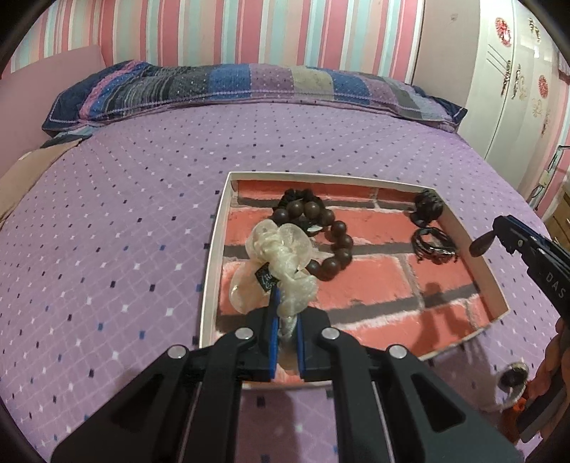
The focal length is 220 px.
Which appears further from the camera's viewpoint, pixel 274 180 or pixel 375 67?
pixel 375 67

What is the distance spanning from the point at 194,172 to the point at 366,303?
0.319 m

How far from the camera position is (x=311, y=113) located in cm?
64.7

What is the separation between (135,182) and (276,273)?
1.139 feet

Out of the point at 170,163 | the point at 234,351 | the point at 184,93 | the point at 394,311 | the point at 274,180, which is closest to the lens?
the point at 234,351

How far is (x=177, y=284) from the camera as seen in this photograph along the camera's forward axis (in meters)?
0.193

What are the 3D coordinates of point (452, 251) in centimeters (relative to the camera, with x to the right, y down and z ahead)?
(22.5, 2.4, 23.2)

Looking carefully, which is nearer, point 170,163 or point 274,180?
point 274,180

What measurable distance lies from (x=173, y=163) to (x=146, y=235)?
0.187 m

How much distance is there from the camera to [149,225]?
24.6 cm

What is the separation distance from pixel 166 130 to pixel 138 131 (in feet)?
0.390

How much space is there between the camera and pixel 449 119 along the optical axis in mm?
832

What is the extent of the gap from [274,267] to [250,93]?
0.801 m

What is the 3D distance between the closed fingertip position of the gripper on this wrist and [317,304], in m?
0.074

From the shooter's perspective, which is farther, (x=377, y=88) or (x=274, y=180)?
(x=377, y=88)

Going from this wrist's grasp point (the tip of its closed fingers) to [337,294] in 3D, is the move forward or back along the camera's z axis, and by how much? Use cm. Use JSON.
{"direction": "forward", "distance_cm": 7.0}

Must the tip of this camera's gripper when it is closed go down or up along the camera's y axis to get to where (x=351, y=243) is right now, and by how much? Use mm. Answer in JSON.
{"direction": "up", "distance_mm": 25}

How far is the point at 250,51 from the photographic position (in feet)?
3.350

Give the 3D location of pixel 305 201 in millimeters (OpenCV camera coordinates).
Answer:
(23, -39, 259)

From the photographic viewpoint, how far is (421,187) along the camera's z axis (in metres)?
0.307

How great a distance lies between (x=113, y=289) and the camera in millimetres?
176

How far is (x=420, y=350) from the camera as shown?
0.521 ft

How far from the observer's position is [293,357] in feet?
0.311

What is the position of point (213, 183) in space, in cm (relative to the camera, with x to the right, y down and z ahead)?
(-10.8, -7.6, 31.4)

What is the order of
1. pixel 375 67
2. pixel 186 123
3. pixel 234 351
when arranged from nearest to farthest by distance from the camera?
pixel 234 351 < pixel 186 123 < pixel 375 67

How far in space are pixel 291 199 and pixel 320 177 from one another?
0.062 m

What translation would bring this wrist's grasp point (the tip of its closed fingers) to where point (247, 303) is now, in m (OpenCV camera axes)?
(-0.024, 0.010, 0.005)
